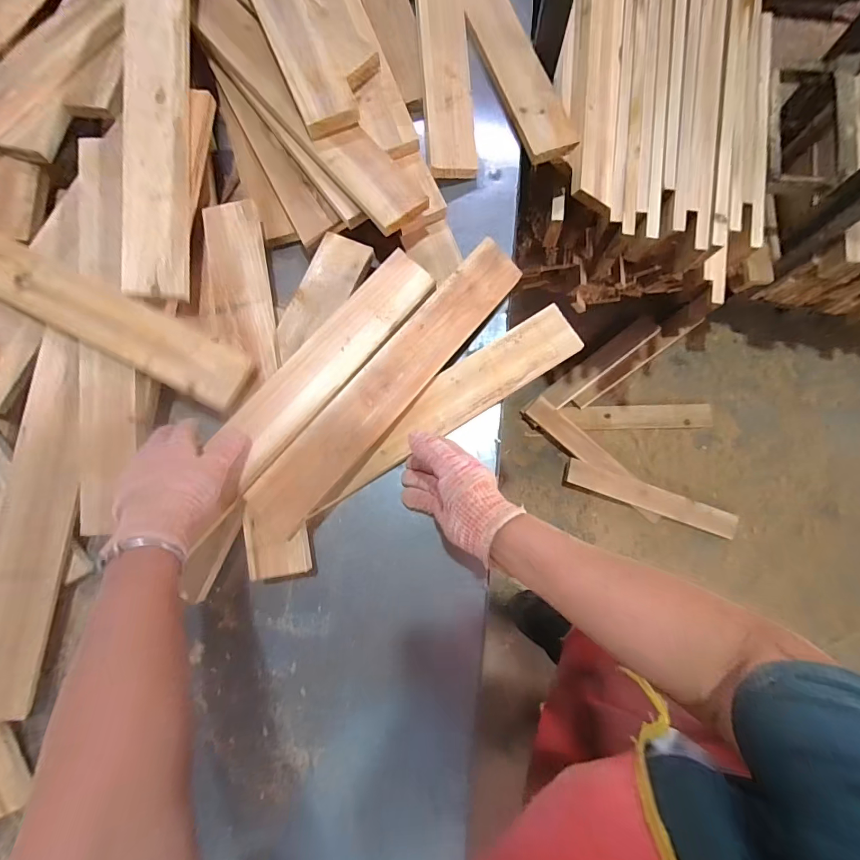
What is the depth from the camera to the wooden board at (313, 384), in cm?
48.1
